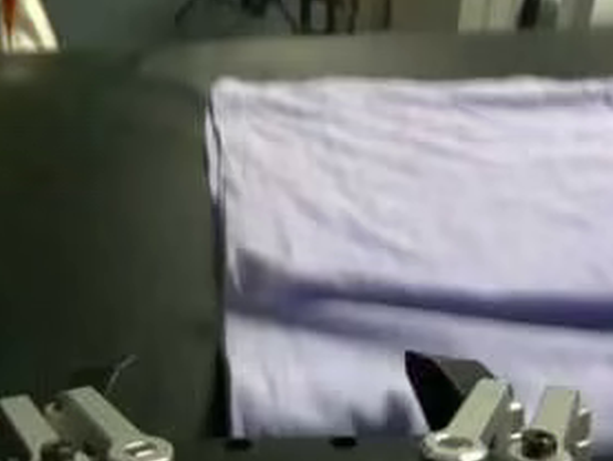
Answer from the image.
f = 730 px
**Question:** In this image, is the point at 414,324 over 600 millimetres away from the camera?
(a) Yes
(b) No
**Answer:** (b) No

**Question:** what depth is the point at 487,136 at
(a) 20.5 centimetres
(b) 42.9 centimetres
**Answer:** (b) 42.9 centimetres

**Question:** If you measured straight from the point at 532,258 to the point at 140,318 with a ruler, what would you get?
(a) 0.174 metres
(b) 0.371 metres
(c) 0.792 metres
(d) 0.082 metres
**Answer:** (a) 0.174 metres

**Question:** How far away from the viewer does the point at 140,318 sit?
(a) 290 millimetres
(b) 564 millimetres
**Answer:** (a) 290 millimetres

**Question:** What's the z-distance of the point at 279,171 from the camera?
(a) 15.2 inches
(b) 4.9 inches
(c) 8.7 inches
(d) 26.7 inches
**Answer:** (a) 15.2 inches

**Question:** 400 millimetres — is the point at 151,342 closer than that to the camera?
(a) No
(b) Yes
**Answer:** (b) Yes

